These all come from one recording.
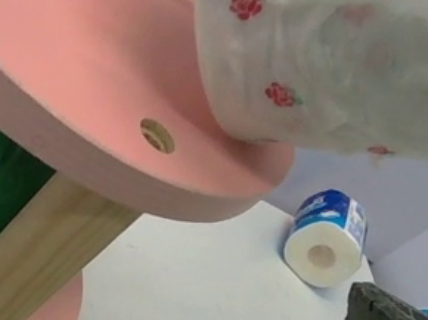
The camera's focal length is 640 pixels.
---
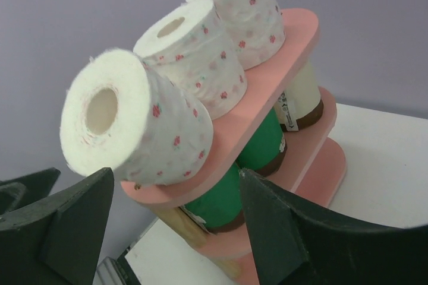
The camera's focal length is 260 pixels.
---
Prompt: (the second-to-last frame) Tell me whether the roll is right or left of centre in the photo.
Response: right

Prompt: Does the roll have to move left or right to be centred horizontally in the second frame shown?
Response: right

